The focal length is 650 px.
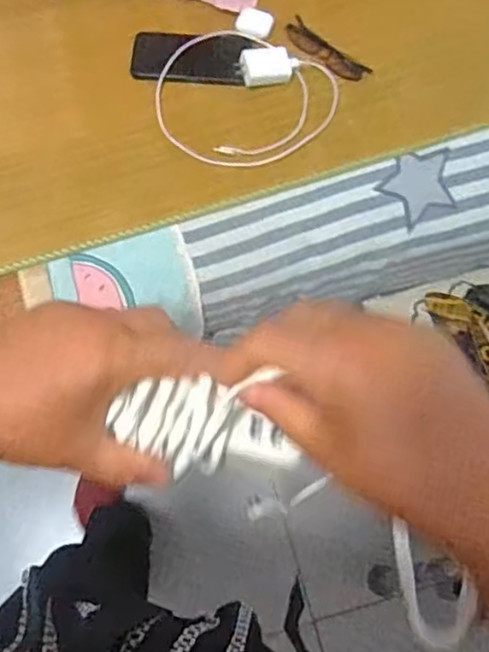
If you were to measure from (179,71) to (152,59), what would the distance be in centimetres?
4.2

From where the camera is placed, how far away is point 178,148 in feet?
2.754

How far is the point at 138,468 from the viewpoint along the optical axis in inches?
12.70

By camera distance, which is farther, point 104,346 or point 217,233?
point 217,233

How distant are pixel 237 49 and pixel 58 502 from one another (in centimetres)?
96.0

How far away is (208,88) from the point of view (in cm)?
86.2

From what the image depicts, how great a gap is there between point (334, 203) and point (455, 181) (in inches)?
6.08

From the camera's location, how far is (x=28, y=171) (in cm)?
81.2

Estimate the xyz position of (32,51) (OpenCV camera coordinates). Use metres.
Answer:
(-0.296, -0.384, 0.871)

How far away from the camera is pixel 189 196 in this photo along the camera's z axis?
82.8 centimetres

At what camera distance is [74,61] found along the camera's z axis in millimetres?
863

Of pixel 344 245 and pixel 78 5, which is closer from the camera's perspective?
pixel 344 245

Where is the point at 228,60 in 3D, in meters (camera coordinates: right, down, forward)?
(-0.023, -0.363, 0.869)

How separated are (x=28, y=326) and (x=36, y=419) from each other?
44 mm

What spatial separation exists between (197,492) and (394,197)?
0.687 meters

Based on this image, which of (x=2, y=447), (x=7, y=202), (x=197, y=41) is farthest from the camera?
(x=197, y=41)

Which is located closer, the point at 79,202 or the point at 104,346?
the point at 104,346

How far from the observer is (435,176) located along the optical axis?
32.84 inches

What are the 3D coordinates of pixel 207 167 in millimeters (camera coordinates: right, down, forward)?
(-49, -207, 835)

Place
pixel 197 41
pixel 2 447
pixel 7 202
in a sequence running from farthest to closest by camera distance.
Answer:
pixel 197 41
pixel 7 202
pixel 2 447

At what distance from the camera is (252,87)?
2.834ft

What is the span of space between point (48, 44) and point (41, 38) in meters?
0.019

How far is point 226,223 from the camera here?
80.6 centimetres
